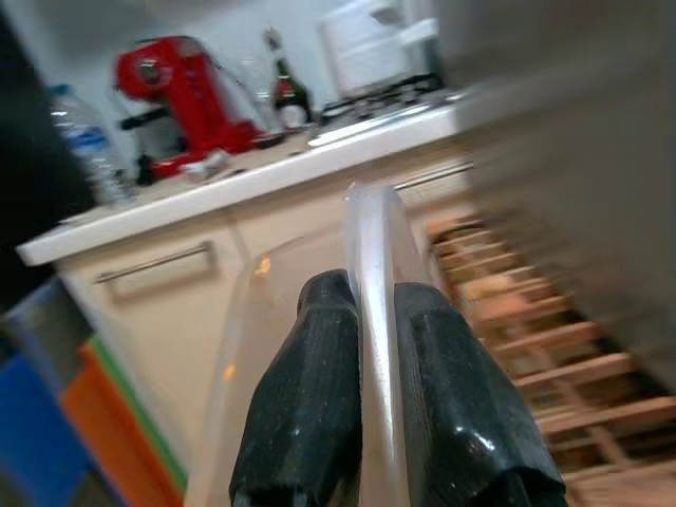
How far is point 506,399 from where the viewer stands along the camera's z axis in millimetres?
62

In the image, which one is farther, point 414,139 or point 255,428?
point 414,139

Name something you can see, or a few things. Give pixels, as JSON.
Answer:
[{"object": "clear container wall", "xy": [372, 318]}]

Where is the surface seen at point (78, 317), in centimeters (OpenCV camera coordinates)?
(-44.7, 10.5, 71.9)

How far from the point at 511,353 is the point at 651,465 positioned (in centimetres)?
12.5

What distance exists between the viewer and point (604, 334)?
1.092 ft

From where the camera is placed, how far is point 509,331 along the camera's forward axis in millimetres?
393

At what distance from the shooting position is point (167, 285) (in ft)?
2.255

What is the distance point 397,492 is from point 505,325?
14.07 inches

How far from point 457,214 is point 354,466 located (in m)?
0.614

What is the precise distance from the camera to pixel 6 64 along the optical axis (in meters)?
0.805

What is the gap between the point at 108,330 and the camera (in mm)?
715

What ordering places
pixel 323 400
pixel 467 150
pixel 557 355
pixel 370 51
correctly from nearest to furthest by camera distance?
pixel 323 400 < pixel 557 355 < pixel 467 150 < pixel 370 51

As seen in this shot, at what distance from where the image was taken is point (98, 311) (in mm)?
701

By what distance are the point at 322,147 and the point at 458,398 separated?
600 mm

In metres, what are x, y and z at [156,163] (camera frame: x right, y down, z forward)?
(-0.402, -0.201, 0.921)

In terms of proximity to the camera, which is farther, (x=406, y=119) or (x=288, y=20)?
(x=288, y=20)

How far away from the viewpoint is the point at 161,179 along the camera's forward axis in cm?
90.9
